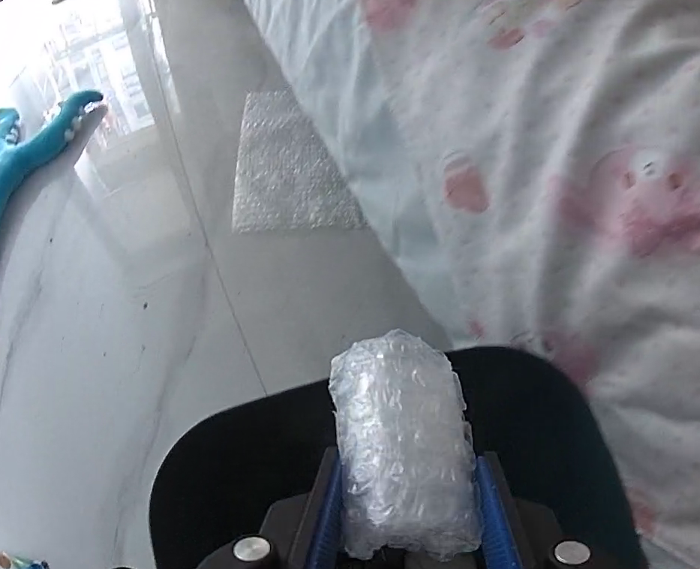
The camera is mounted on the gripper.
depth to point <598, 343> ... 17.6 cm
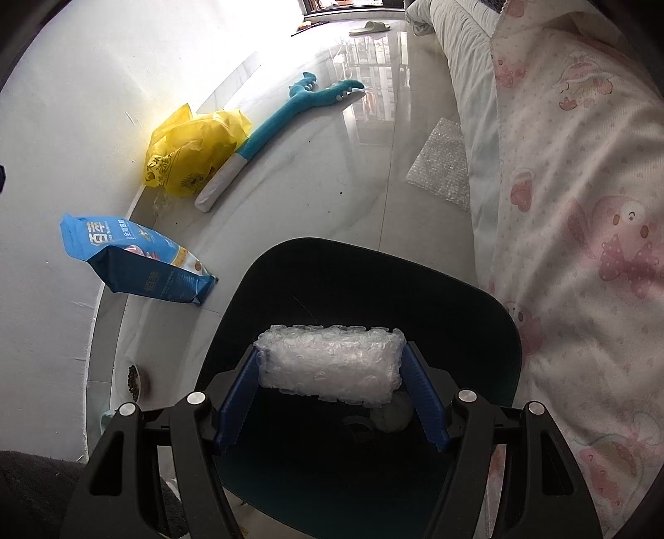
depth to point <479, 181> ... 24.3 cm
